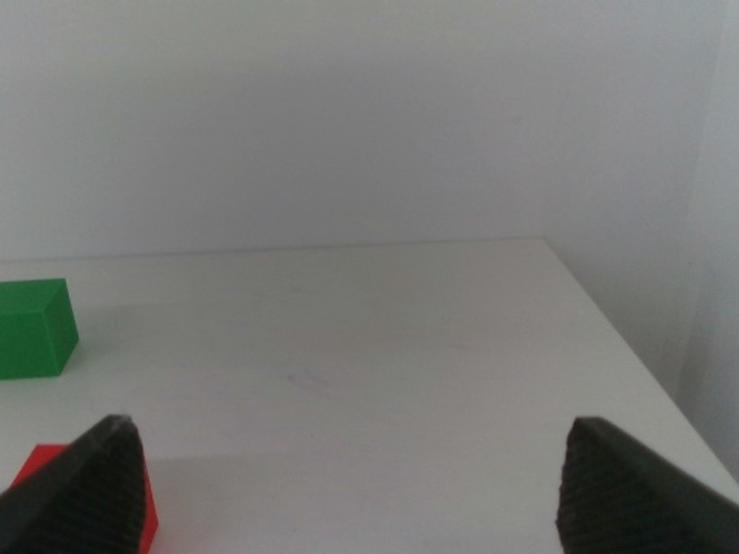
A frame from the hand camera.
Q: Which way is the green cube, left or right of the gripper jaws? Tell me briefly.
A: Left, judging by the image.
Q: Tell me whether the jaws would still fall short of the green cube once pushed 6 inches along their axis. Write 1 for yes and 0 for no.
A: 1
